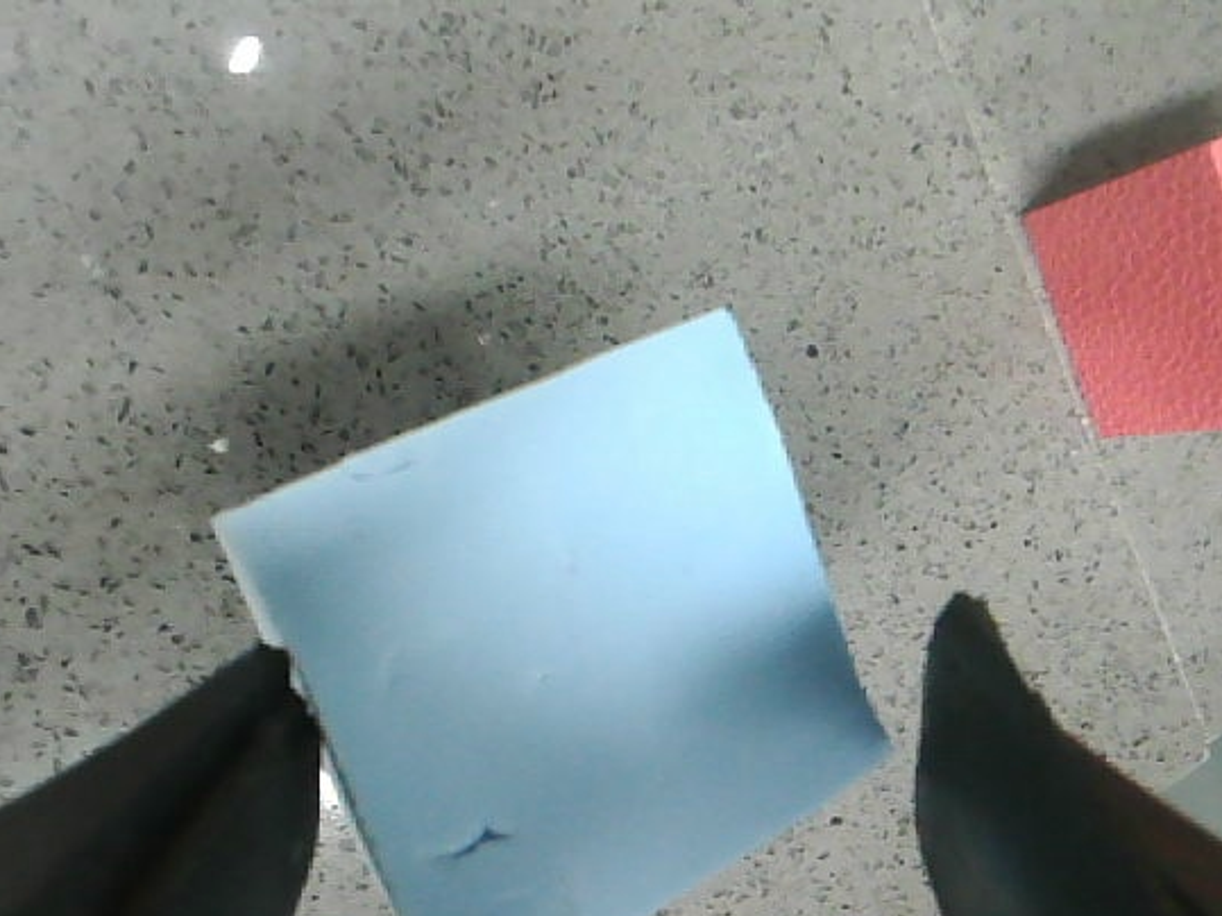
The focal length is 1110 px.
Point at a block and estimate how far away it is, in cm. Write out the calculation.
Pixel: (547, 606)
Edge pixels: (468, 410), (682, 893)
Apparent size = √((682 − 468)² + (893 − 410)²) = 528 px
Actual size ≈ 5.9 cm
Distance = focal length × actual size ÷ apparent size = 1110 × 5.9 ÷ 528 = 12.4 cm
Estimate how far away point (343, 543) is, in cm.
11.5
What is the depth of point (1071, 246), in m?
0.27
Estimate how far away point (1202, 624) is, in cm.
29.4
